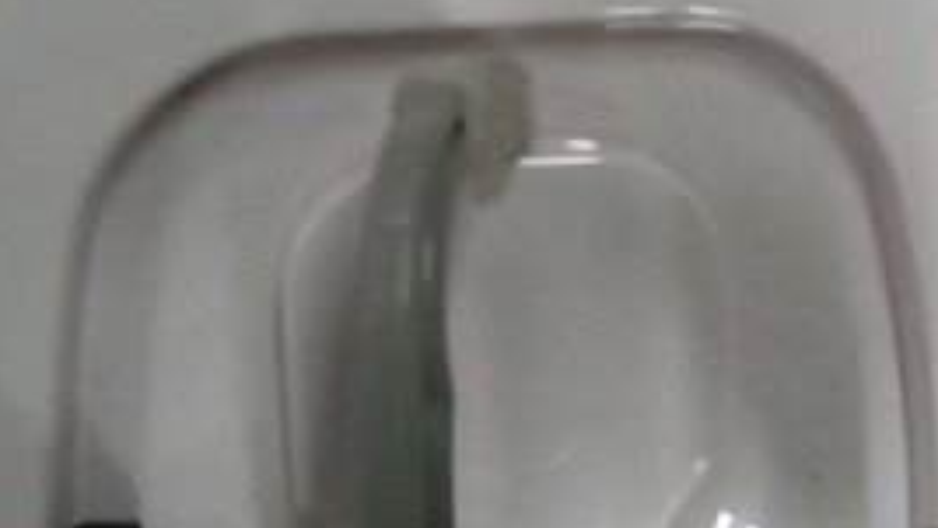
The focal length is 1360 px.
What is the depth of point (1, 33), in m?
0.138
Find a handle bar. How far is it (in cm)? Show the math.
Position in the image: (407, 438)
Endpoints: (356, 502), (454, 501)
Size in pixels = sqrt((454 - 356)**2 + (502 - 501)**2) = 98 px
Physical size ~ 1.1 cm
Depth = focal length * physical size / size in pixels = 1360 * 1.1 / 98 = 15.3 cm
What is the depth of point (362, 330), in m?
0.151
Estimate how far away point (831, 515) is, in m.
0.168
